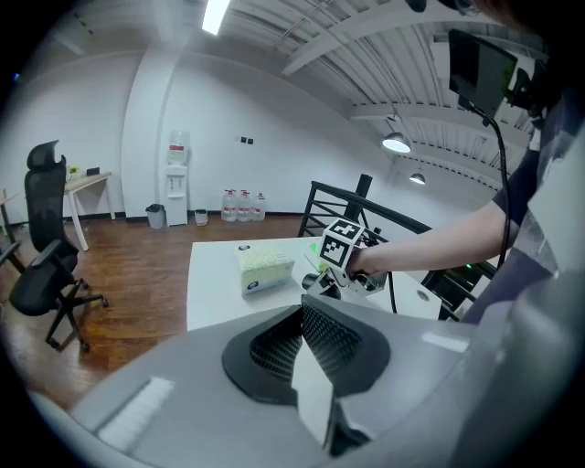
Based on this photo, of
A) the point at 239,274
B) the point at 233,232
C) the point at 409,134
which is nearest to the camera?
the point at 239,274

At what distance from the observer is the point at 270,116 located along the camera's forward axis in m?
1.984

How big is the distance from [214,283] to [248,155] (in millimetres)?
2404

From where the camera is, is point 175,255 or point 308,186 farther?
point 308,186

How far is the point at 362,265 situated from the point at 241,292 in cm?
26.2

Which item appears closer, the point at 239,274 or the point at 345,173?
the point at 239,274

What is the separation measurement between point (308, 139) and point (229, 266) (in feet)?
9.714

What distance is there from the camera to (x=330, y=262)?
0.878ft

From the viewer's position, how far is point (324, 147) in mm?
2763

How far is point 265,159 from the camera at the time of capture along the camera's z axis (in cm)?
230.4

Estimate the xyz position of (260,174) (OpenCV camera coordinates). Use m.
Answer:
(-0.660, -1.045, 2.370)

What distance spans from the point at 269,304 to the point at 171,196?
2146 millimetres

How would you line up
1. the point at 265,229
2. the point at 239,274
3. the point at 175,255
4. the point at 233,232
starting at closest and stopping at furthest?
the point at 239,274 → the point at 175,255 → the point at 233,232 → the point at 265,229

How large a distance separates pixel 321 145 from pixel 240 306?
324.0 cm

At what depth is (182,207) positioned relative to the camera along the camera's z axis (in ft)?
5.448

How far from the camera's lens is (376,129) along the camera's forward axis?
3213 mm

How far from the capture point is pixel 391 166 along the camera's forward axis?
432.5 cm

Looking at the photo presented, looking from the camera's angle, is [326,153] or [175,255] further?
[326,153]

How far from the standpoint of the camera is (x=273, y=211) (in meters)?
2.834

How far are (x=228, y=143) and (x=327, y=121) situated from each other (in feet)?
6.965

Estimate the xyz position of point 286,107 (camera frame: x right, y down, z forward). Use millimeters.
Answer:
(-178, -2275, 2026)

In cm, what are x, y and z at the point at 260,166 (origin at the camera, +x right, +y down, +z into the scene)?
(-63.6, -116.6, 231.9)

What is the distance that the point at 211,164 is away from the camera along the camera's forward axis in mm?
1876
